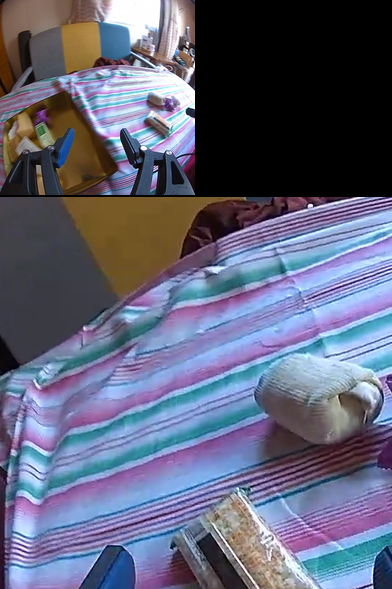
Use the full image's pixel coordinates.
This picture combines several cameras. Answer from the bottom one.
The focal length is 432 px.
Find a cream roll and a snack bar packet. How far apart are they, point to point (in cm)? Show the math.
Cream roll: at (318, 398), depth: about 24.4 cm
Snack bar packet: at (255, 588), depth: about 20.8 cm
Difference across the image: about 10.5 cm
Depth difference = 24.4 - 20.8 = 3.6 cm
Total distance = sqrt(difference across the image^2 + depth difference^2) = sqrt(10.5^2 + 3.6^2) = 11.1 cm
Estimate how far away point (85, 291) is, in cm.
95.9
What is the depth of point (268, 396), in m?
0.27
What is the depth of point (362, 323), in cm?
33.4
